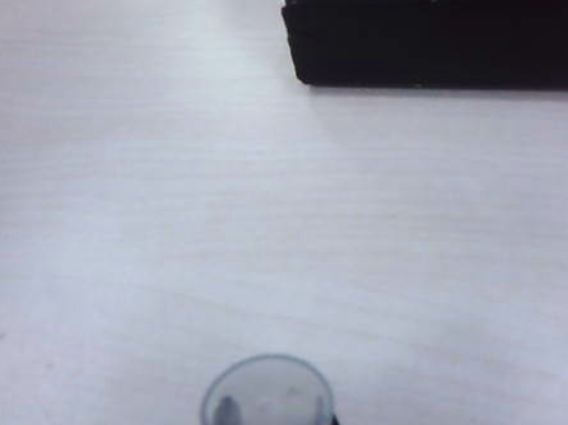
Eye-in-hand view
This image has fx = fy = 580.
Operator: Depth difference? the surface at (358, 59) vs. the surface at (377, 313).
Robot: 31 millimeters
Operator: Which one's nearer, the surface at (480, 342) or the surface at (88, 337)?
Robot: The surface at (480, 342)
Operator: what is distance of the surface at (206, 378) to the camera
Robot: 122 millimeters
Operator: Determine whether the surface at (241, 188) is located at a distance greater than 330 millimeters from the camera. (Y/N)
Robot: N
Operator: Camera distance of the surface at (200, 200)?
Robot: 151 millimeters
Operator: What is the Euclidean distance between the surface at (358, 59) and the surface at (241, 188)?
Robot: 46 millimeters
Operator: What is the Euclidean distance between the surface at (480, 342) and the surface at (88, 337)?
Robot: 85 millimeters
